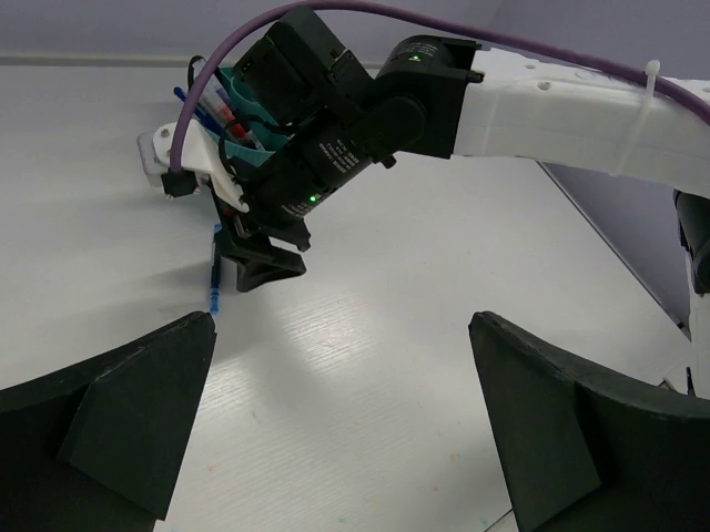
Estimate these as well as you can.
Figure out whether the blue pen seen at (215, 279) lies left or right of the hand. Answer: Left.
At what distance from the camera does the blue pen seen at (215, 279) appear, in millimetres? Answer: 447 mm.
